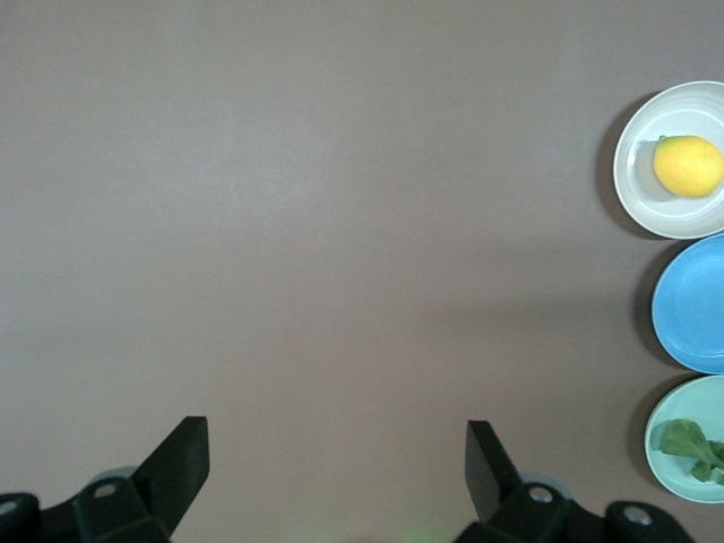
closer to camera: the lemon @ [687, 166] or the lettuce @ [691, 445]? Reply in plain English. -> I'd say the lemon.
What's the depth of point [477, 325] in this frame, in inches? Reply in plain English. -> Roughly 25.0 in from the viewpoint.
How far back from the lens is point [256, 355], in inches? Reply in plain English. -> 25.9 in from the camera.
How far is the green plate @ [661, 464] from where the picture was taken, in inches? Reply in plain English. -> The green plate @ [661, 464] sits about 25.4 in away.
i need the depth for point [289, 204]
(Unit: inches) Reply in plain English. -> 24.3 in.
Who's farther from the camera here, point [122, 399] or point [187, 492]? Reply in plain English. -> Point [122, 399] is the more distant one.
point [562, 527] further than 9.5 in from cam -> nope
